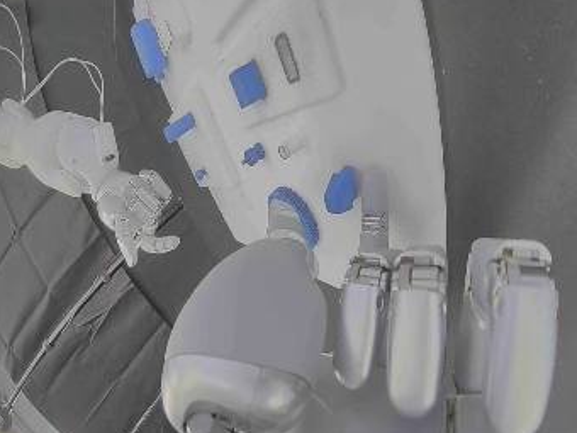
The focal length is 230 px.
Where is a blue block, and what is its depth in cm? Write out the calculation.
Location: (246, 80)
Opposite edges: (241, 67), (254, 100)
Size in pixels = √((254 − 241)² + (100 − 67)²) = 35 px
Real size ≈ 2.1 cm
Depth = focal length × real size ÷ size in pixels = 230 × 2.1 ÷ 35 = 13.8 cm
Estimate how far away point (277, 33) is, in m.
0.117
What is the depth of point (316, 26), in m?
0.104
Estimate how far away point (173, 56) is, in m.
0.224
